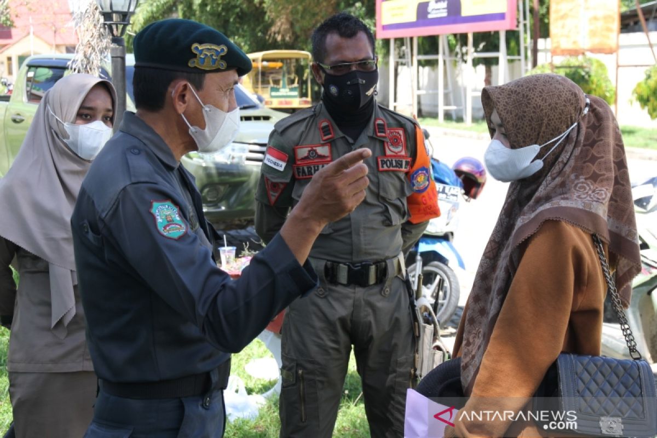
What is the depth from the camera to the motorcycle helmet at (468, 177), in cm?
608.6
